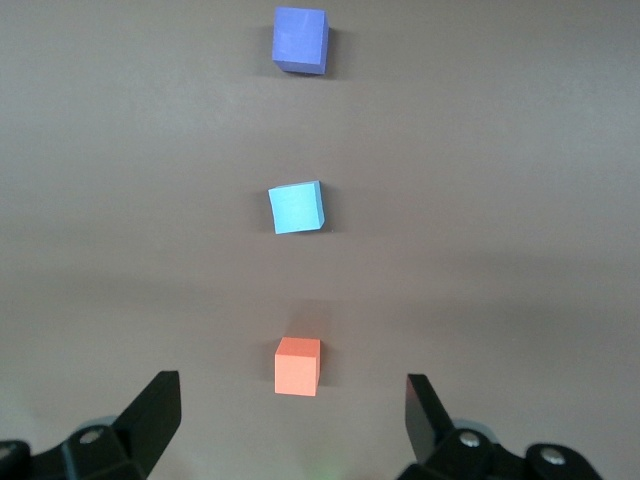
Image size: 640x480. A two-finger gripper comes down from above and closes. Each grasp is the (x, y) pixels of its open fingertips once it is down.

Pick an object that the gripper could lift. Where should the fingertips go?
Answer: [[270, 211], [329, 201]]

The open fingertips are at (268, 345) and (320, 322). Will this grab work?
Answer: No

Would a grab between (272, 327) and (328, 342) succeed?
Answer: No

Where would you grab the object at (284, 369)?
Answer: [[272, 362], [324, 367]]

